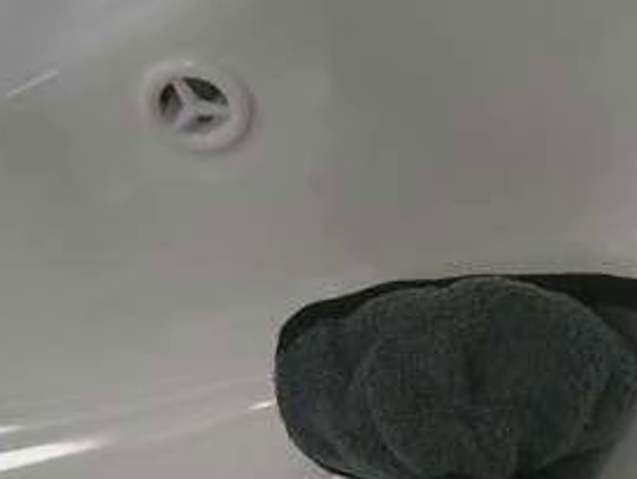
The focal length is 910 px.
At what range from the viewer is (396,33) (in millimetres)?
223

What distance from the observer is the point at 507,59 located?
0.222 meters

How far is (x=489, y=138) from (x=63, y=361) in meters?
0.153

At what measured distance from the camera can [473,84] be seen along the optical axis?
227 mm

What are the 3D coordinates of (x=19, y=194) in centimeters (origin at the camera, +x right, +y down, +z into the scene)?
(-8.1, -1.2, 26.4)

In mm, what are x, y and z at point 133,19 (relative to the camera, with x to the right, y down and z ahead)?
(-45, -54, 236)

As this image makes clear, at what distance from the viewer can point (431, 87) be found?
229 millimetres

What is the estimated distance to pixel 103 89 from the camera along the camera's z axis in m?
0.243

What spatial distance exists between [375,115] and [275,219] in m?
0.044

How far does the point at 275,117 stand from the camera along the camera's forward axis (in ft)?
0.787

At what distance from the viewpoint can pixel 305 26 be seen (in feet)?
0.739

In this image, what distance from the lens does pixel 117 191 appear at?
0.852 feet

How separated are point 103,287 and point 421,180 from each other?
0.102m

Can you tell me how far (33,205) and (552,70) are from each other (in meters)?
0.147

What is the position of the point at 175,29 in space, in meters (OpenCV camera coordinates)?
(-0.034, -0.051, 0.232)

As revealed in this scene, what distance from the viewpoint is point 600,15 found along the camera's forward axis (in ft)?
0.698
